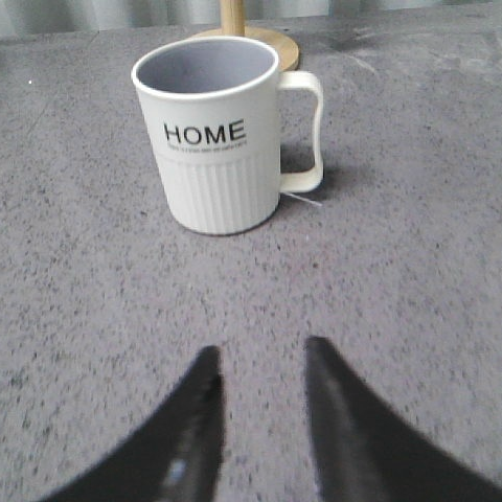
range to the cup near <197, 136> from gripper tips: 18.8 cm
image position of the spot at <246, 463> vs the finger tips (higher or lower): lower
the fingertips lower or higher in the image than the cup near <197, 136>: lower
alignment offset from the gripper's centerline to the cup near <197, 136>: 3.6 cm to the left, 2.5 cm up
